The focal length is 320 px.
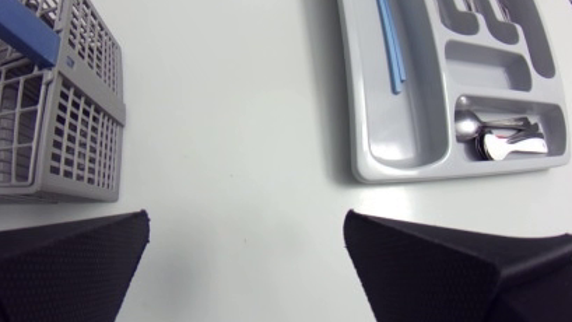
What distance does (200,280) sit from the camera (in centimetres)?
23.0

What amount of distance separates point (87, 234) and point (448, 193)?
0.919 feet

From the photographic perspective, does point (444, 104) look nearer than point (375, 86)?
Yes

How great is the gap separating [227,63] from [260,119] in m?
0.06

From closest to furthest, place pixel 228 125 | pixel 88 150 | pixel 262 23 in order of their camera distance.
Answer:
pixel 88 150 → pixel 228 125 → pixel 262 23

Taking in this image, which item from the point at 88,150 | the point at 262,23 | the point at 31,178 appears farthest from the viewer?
the point at 262,23

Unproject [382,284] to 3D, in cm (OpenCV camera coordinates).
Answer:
(3.1, 3.9, 9.1)

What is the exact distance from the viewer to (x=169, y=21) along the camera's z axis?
266 millimetres

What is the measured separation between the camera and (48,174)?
0.12 metres

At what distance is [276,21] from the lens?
27.6 centimetres

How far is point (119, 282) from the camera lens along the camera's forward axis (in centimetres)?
8.6

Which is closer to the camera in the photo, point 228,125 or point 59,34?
point 59,34

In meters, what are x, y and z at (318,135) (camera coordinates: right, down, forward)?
(0.027, -0.021, 0.261)

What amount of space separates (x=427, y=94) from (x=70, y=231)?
0.908 ft

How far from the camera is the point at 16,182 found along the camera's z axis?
112 mm

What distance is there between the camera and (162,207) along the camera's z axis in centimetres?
23.6

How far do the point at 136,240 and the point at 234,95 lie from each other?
17.9cm

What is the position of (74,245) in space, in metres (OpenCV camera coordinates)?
(-0.050, 0.021, 0.062)

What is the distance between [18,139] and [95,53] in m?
0.10

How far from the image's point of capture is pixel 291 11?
28.0 centimetres

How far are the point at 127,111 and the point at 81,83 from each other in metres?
0.09

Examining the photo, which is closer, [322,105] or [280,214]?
[280,214]

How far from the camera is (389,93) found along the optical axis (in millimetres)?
274
